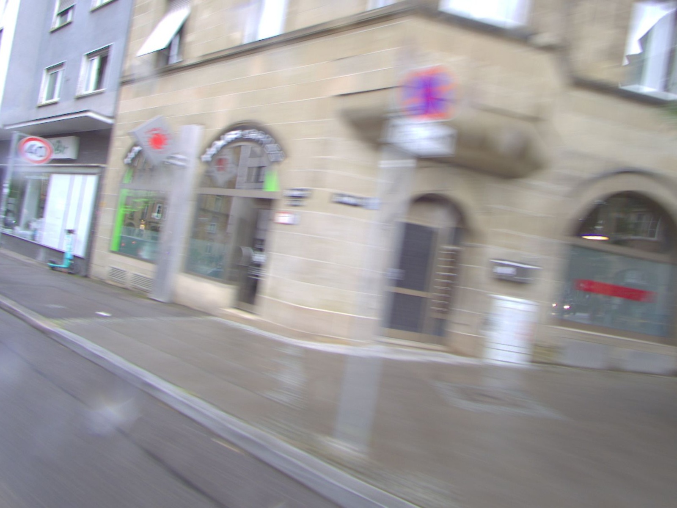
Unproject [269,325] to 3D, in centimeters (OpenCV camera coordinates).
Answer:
(-121, 122, 739)

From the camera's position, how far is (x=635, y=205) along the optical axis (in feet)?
29.2

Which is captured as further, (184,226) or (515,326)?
(184,226)

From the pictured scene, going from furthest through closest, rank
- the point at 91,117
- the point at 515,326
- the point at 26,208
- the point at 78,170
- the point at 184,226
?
the point at 26,208
the point at 78,170
the point at 91,117
the point at 184,226
the point at 515,326

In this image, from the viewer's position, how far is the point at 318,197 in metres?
7.06

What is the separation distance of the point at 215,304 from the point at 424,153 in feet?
20.5

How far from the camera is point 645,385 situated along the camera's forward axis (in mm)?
6670

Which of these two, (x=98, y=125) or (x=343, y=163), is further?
(x=98, y=125)

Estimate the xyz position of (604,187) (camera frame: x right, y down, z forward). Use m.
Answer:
(4.84, -1.16, 7.38)

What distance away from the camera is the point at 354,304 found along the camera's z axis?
7007 mm

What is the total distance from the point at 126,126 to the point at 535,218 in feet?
34.8

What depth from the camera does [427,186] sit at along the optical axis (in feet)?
23.3

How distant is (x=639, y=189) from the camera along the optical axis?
7422 mm

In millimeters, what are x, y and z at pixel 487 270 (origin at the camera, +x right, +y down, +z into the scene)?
(2620, 274, 7184)

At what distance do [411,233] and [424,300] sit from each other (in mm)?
1181

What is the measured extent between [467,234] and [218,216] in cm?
561

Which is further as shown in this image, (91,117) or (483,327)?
(91,117)

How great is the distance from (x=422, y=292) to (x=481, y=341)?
1317mm

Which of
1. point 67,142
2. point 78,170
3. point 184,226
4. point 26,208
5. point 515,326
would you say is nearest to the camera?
point 515,326

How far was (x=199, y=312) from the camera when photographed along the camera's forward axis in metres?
8.72

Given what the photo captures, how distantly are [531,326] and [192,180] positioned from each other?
7475 mm

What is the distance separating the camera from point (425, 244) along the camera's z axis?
7.49m

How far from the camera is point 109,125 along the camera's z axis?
1241 centimetres
